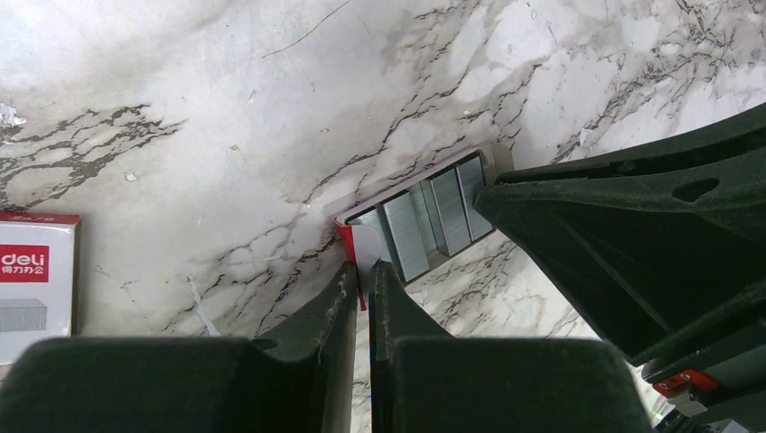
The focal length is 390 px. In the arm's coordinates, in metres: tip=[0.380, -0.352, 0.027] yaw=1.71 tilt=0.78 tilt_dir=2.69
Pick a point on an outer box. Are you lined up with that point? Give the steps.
Outer box: at (38, 236)
Going straight down, the gripper lands at: (357, 263)
Gap right in the picture ≈ -0.093 m
Gap up in the picture ≈ 0.027 m
Picture right, in the arm's axes = (cos(yaw), sin(yaw)) = (cos(1.71), sin(1.71)) = (-0.139, 0.990)
Picture up, in the arm's axes = (-sin(yaw), cos(yaw)) = (-0.990, -0.139)
Move = gap right × picture right + gap up × picture up = -0.093 × (-0.139, 0.990) + 0.027 × (-0.990, -0.139) = (-0.014, -0.096) m
Goal = tip + move = (0.380, -0.352) + (-0.014, -0.096) = (0.366, -0.448) m
Length of the move = √((-0.014)² + (-0.096)²) = 0.097 m
Lined up (within 0.02 m)? 0.097 ≥ 0.02, so no
